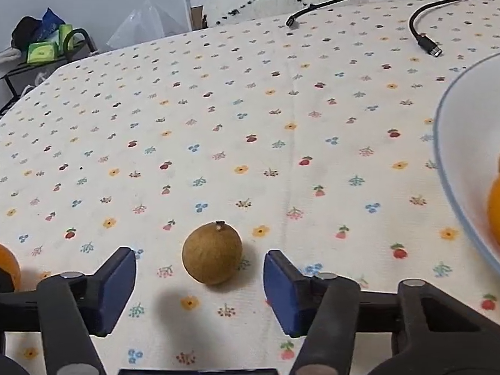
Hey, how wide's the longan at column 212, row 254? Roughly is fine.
approximately 3 cm
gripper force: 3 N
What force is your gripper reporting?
3 N
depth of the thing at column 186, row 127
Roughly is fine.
approximately 29 cm
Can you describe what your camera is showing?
A small round brown fruit sits between my two dark gripper fingers on a cloth with a flower and fruit print, with a white bowl at the right, part of something orange at the left edge, and dark cables at the back.
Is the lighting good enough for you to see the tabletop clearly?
Yes, the scene is well lit and the tabletop is clear, with only soft shadows.
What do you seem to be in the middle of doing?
Reaching to pick up a small round brown fruit
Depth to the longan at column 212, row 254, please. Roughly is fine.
approximately 16 cm
